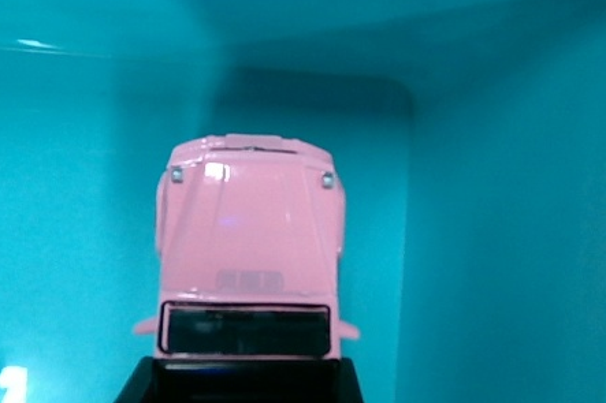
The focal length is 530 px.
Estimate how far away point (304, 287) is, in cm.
13.8
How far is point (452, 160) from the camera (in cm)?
20.5
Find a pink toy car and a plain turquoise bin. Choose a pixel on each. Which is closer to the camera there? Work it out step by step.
Pink toy car: pixel (248, 205), depth ~ 13.8 cm
Plain turquoise bin: pixel (54, 25), depth ~ 17.0 cm
Compare the depths: 13.8 < 17.0
Answer: pink toy car
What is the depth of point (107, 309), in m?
0.200
